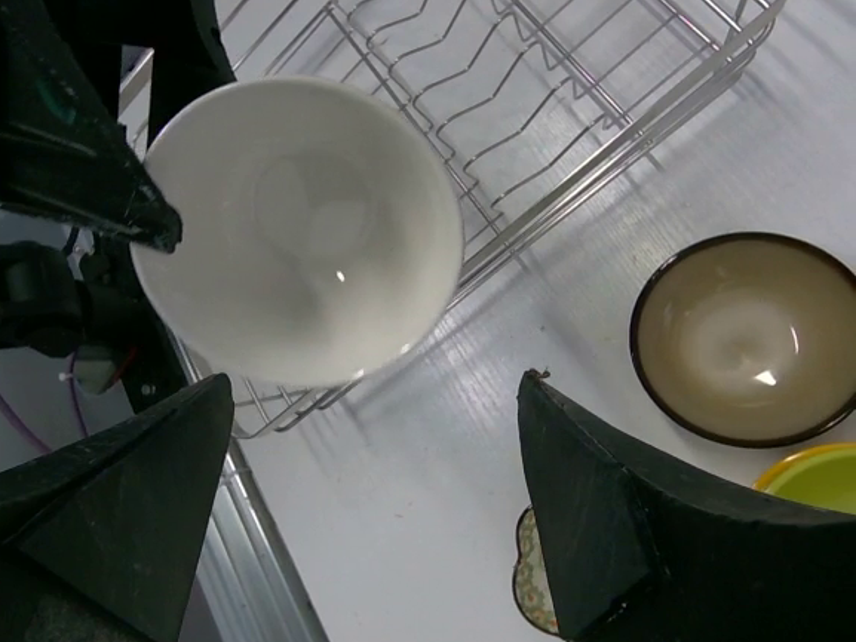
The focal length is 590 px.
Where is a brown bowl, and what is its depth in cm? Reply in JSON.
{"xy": [742, 334], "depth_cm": 34.6}
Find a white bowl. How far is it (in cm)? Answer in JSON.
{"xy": [313, 269], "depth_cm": 23.9}
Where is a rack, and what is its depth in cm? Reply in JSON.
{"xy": [545, 76], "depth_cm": 42.4}
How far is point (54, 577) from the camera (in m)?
0.073
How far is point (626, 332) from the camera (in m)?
0.383
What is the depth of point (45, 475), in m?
0.083
